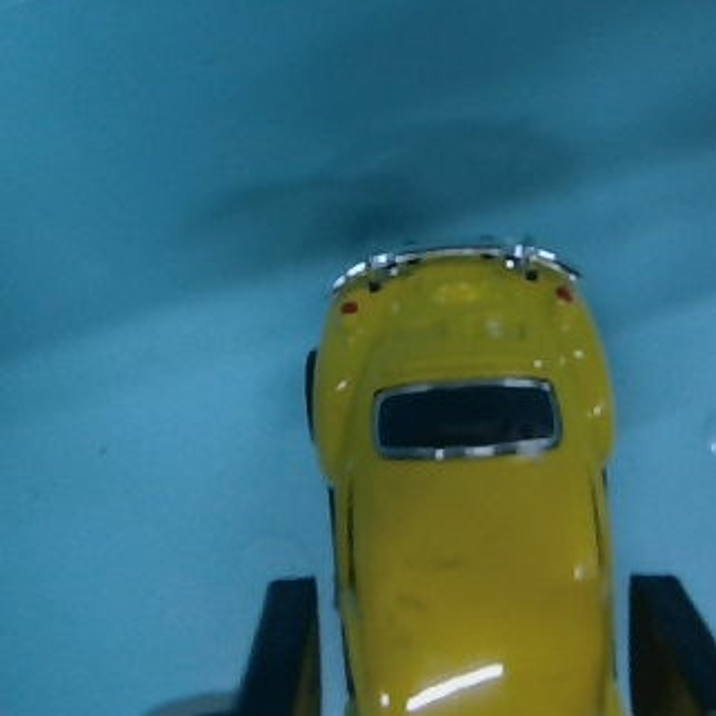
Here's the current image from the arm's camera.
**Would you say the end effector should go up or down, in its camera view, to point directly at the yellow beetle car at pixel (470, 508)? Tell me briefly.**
Go up.

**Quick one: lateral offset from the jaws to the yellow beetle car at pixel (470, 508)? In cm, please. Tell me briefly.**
0.2 cm left, approximately.

